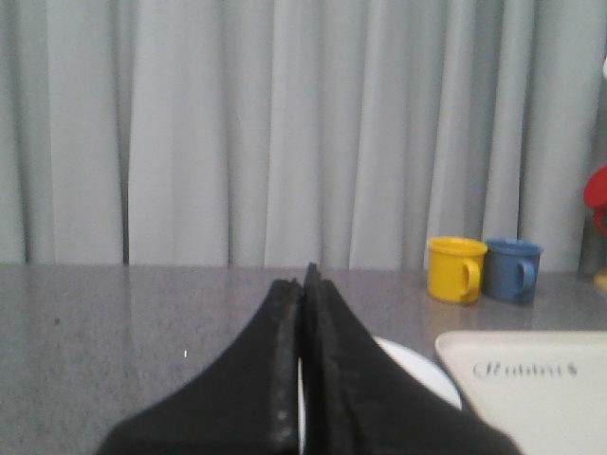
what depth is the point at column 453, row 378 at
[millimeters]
405 millimeters
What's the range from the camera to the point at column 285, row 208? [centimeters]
71.5 centimeters
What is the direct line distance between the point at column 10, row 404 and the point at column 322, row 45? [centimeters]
56.9 centimeters
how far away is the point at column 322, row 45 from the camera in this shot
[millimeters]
688 millimeters
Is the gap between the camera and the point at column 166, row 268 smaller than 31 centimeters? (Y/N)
N
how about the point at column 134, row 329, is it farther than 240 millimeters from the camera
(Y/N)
Y
